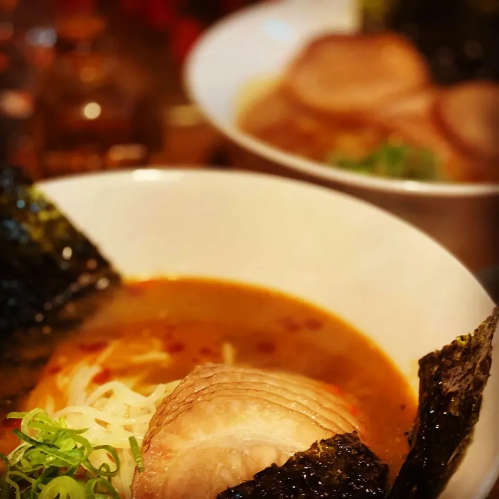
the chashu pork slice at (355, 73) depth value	0.558 meters
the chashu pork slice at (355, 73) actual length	0.083 meters
